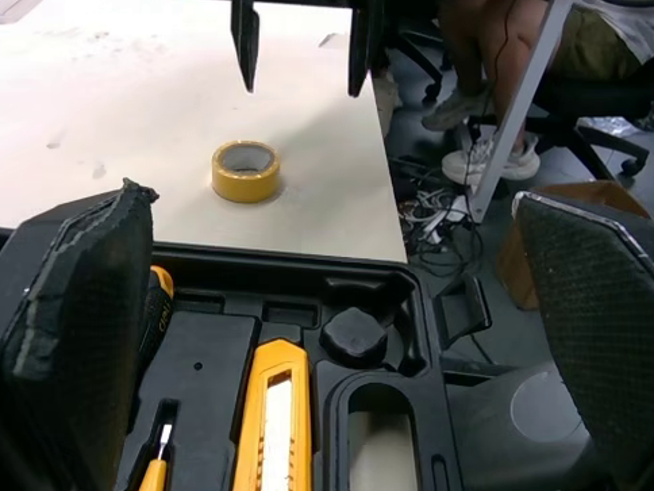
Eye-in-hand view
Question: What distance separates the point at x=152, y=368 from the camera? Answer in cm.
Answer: 21.2 centimetres.

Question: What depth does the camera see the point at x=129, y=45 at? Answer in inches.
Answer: 19.9 inches.

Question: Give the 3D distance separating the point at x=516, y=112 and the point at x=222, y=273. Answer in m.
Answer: 1.184 metres.

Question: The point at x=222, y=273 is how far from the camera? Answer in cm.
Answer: 25.5 centimetres.

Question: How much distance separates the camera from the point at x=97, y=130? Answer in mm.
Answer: 386 millimetres.

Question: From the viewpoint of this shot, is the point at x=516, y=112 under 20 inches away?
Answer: No.

